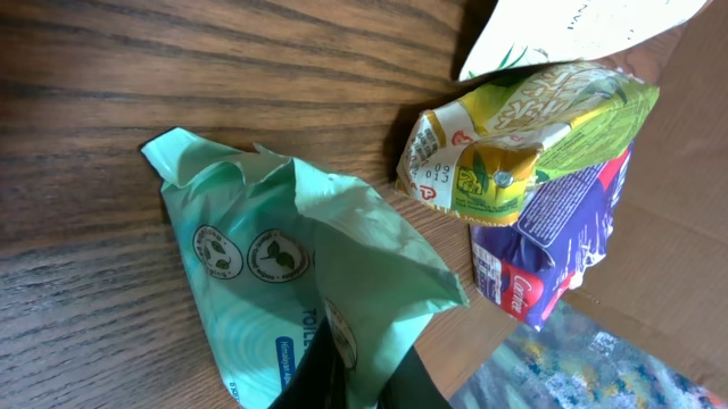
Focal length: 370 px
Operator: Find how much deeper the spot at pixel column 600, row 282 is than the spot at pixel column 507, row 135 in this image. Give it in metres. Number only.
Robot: 0.459
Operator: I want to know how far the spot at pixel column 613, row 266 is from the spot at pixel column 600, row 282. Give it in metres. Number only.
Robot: 0.037
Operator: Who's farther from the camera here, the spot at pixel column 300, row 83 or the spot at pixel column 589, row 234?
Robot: spot at pixel column 589, row 234
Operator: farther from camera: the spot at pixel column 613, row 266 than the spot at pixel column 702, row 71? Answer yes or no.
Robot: yes
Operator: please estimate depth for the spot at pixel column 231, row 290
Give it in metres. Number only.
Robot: 0.091
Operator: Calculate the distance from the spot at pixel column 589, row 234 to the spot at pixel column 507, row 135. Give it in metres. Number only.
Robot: 0.144
